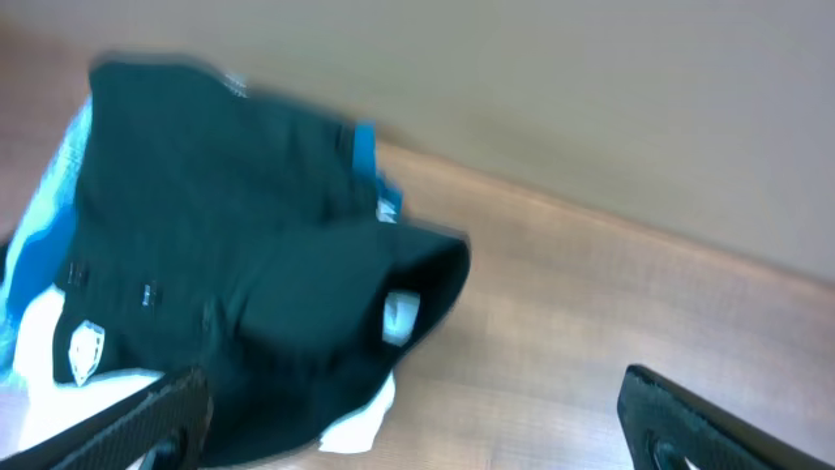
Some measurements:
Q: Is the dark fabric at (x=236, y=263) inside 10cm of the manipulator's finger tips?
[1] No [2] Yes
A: [1] No
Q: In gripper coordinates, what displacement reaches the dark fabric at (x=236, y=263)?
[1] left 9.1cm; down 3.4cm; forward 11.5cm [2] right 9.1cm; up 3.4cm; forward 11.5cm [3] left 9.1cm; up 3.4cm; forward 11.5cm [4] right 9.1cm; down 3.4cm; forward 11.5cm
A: [1] left 9.1cm; down 3.4cm; forward 11.5cm
